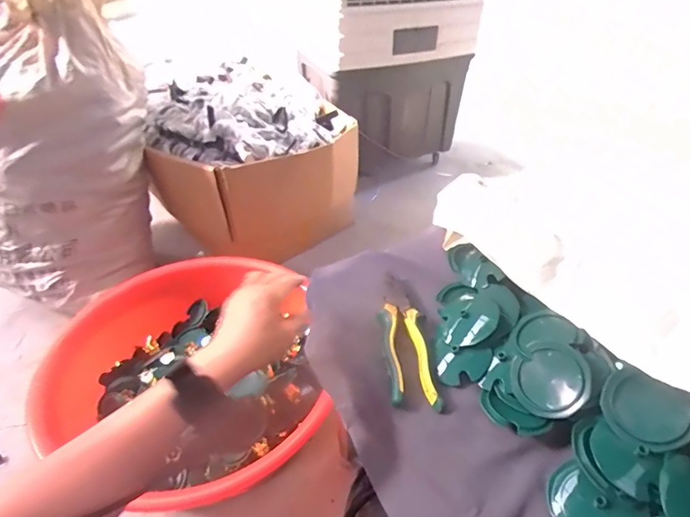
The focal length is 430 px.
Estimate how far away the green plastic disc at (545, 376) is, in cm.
44.1
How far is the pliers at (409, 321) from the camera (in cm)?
52.4
